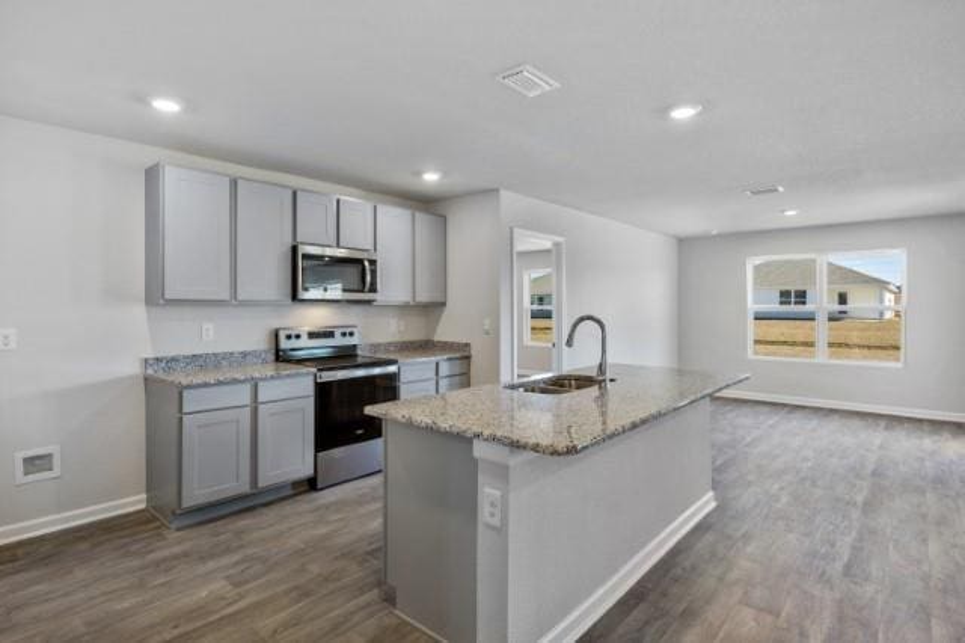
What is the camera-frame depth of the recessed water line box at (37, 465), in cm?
302.0
